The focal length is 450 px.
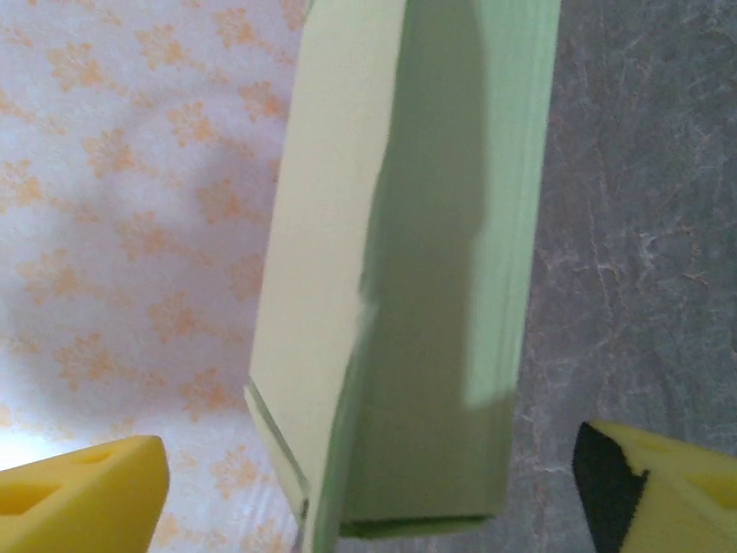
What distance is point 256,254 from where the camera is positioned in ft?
1.799

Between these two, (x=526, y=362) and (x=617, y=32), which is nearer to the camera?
(x=526, y=362)

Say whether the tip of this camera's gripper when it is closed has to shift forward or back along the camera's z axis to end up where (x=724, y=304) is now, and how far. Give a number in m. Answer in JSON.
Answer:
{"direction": "forward", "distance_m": 0.138}

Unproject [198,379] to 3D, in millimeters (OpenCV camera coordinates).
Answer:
(-184, 115, 507)

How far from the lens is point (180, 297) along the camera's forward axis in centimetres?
50.6

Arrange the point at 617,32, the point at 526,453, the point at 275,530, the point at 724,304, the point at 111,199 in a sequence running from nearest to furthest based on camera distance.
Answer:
the point at 724,304 < the point at 526,453 < the point at 617,32 < the point at 111,199 < the point at 275,530

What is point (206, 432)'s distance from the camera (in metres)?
0.505

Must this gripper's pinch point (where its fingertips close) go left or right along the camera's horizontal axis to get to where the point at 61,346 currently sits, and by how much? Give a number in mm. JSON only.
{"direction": "left", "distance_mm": 305}

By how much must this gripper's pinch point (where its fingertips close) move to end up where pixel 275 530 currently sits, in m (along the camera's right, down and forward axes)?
(-0.103, 0.262, 0.434)

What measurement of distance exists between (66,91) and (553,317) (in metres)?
0.523

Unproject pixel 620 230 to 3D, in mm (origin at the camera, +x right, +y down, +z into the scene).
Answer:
(173, -31, 303)

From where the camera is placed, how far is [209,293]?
1.706 feet

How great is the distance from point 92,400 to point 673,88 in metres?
0.574

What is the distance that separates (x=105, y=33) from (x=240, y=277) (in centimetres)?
30.3

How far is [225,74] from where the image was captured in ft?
1.805

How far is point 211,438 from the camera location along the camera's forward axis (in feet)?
1.663

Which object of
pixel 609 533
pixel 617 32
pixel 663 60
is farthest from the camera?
pixel 617 32

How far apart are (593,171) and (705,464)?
319 mm

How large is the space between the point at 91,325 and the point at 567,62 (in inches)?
21.17

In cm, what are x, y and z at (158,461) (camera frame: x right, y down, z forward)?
(-4.2, 3.8, 9.2)

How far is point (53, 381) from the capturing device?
0.447m

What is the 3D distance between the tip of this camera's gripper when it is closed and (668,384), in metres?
0.222

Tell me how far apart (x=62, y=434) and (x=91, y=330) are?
106 mm

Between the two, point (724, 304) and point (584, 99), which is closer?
point (724, 304)

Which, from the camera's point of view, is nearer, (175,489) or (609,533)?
(609,533)

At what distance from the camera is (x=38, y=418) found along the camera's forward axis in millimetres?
439

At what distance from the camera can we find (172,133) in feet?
1.695
